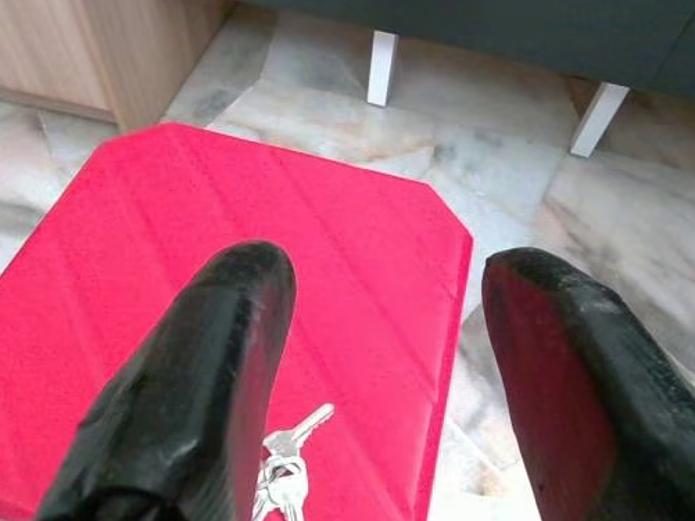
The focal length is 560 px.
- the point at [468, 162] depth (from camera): 39 inches.
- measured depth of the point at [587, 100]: 44 inches.
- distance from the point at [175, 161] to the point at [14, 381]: 7 inches.
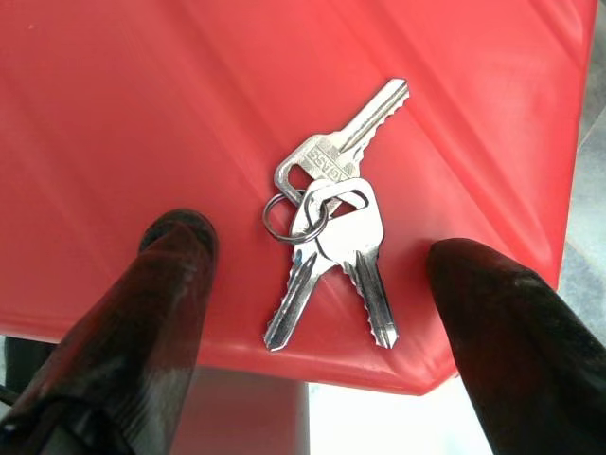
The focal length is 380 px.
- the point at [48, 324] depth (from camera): 4 inches.
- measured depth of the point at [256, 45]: 4 inches.
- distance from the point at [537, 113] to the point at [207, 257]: 4 inches.
